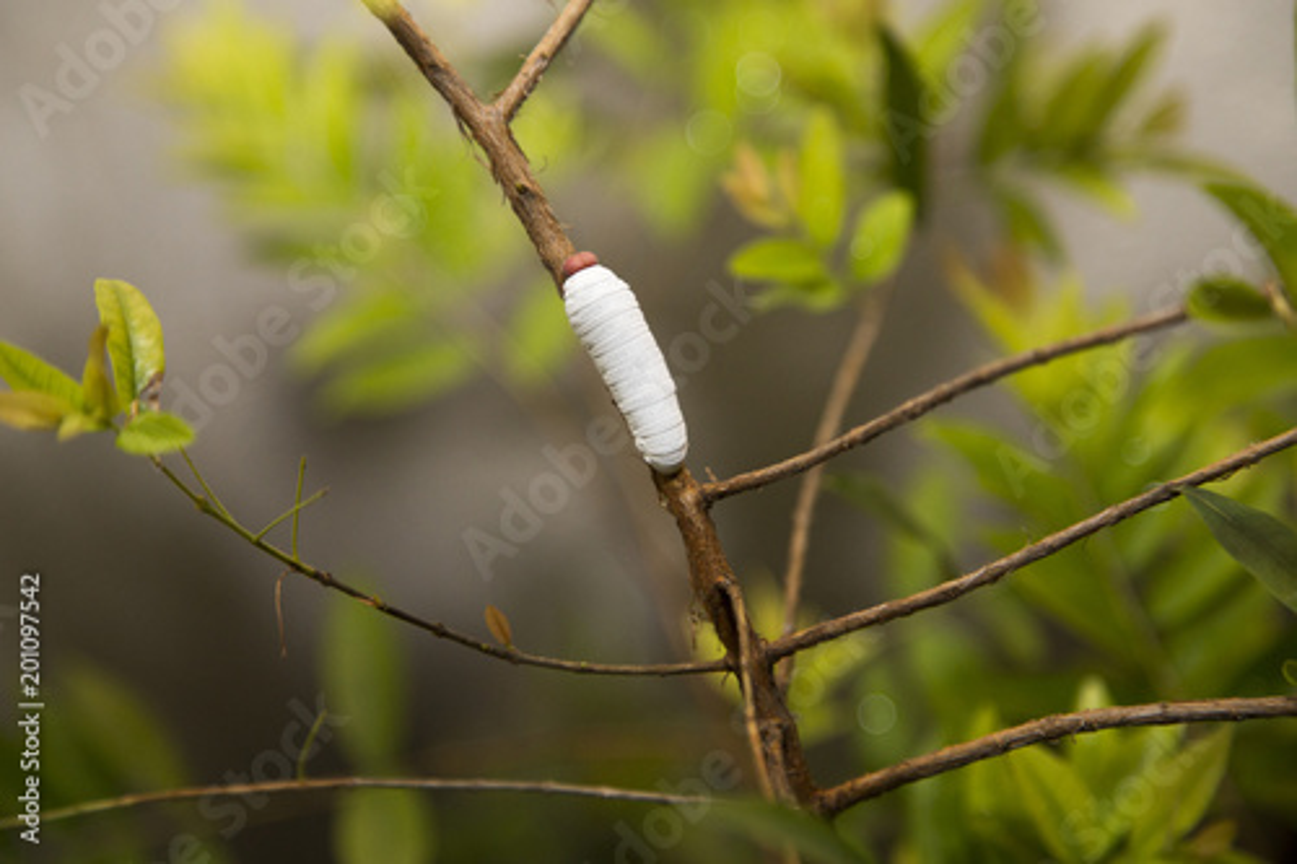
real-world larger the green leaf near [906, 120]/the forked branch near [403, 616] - The forked branch
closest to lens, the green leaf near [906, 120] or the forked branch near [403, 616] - The forked branch
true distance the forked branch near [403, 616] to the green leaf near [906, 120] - 8 in
